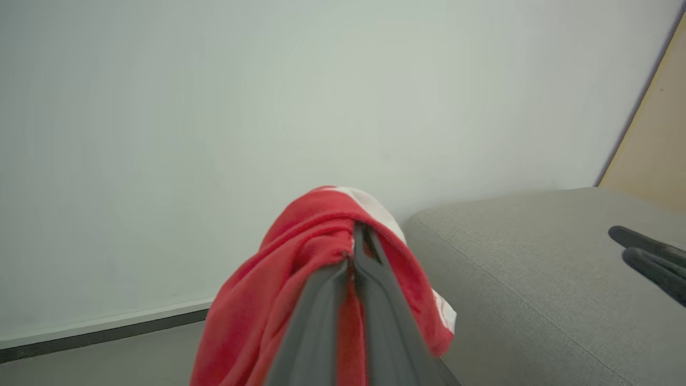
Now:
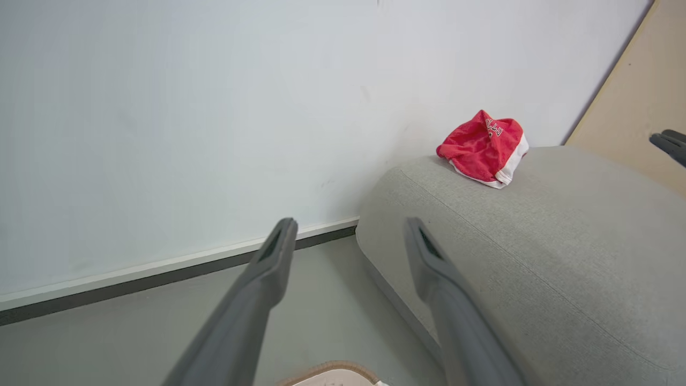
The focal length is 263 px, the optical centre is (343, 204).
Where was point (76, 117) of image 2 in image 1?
[176, 187]
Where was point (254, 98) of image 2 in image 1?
[298, 167]
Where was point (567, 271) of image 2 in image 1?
[564, 307]
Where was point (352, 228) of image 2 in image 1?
hidden
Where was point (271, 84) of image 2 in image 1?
[311, 156]
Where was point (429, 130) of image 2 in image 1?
[447, 181]
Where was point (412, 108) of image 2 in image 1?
[429, 164]
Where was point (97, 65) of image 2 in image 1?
[194, 152]
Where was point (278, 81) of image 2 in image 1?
[316, 153]
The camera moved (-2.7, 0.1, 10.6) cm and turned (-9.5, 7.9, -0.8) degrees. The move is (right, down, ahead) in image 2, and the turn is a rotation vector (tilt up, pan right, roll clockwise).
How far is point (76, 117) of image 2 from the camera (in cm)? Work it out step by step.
In image 1: (176, 187)
Lens distortion: too large to triangulate
Depth by eye ≈ 34.1 cm
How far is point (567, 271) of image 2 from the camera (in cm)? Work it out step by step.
In image 1: (564, 307)
Lens distortion: too large to triangulate
Depth by eye ≈ 35.4 cm
